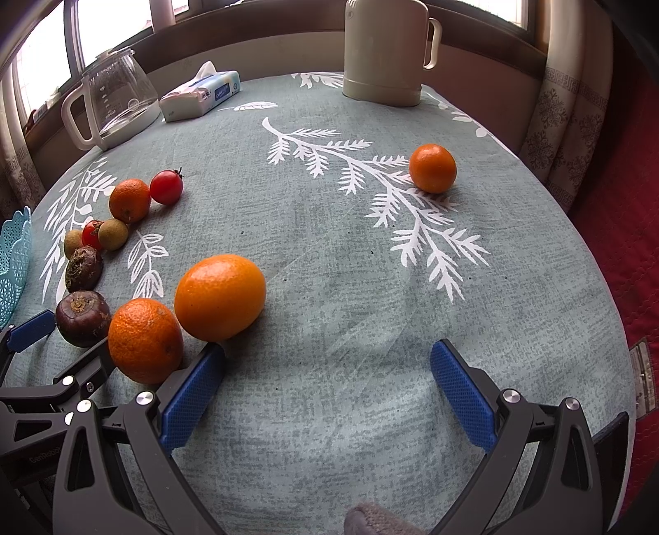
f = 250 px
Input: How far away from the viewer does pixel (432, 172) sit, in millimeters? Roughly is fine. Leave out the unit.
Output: 159
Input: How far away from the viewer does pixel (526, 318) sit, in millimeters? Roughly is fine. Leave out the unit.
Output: 112
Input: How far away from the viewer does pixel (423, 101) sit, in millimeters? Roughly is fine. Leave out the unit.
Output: 322
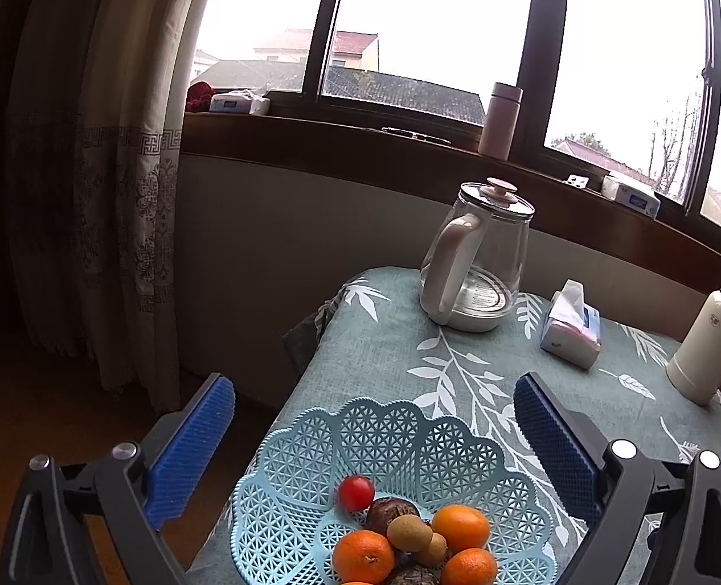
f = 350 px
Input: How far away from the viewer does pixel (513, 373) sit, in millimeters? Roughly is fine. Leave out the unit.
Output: 405
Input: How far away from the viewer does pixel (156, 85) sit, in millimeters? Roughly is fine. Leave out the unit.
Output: 575
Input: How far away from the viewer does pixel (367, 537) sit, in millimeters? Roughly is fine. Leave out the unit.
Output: 178
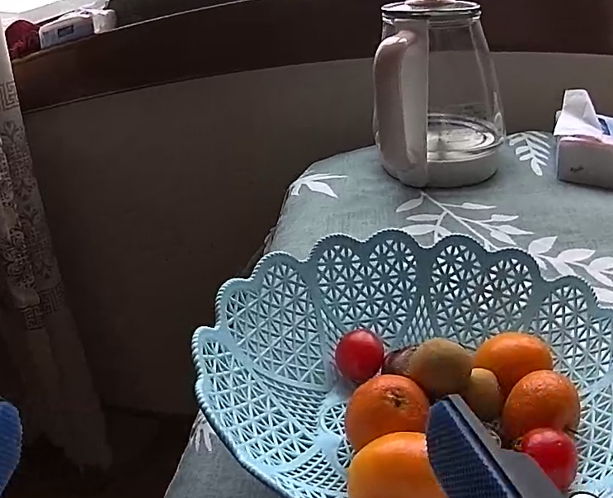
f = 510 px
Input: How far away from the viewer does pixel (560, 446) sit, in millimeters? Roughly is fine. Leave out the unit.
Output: 171
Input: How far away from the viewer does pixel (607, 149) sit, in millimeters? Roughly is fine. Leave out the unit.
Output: 465
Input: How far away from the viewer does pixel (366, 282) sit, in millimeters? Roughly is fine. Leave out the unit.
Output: 307
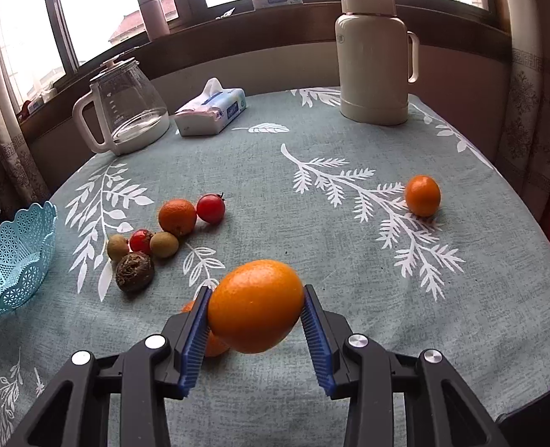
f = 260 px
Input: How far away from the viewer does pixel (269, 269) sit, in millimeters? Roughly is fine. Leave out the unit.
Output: 105
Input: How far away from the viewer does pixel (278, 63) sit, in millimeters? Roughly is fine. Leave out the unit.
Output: 591
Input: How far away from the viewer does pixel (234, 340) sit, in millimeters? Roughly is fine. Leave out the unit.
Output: 94
